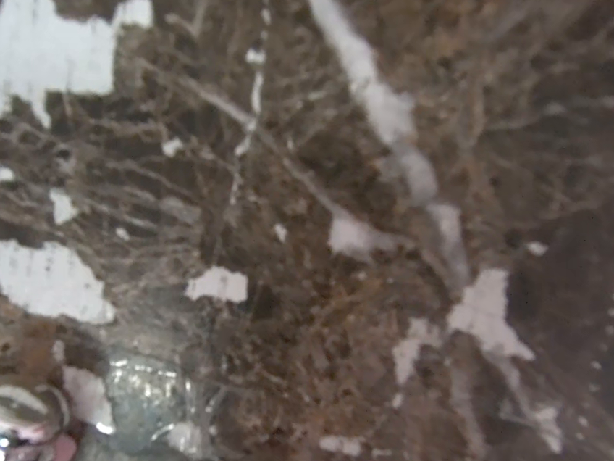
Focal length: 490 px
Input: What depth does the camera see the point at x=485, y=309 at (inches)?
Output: about 3.5 inches
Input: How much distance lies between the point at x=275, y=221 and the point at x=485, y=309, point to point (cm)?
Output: about 4.0 centimeters
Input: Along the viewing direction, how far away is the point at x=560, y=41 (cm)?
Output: about 8.3 centimeters
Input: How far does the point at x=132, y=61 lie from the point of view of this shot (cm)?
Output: about 8.2 centimeters
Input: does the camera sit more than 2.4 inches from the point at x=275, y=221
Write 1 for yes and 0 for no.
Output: 1
